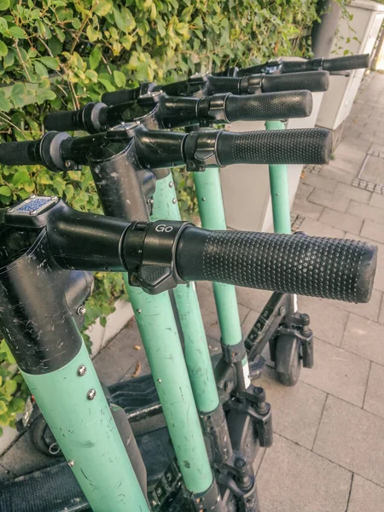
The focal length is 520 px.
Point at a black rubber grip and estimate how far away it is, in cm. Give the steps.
Position in the image: (279, 263)
Edge pixels: (177, 253), (373, 273)
Span in the image = sqrt((373 - 177)^2 + (273 - 253)^2) = 197 px
Physical span ≈ 12.0 cm
Depth = focal length * physical span / span in the image = 520 * 12.0 / 197 = 31.7 cm
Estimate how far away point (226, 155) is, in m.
0.448
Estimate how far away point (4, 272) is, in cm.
34.6
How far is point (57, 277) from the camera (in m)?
0.369
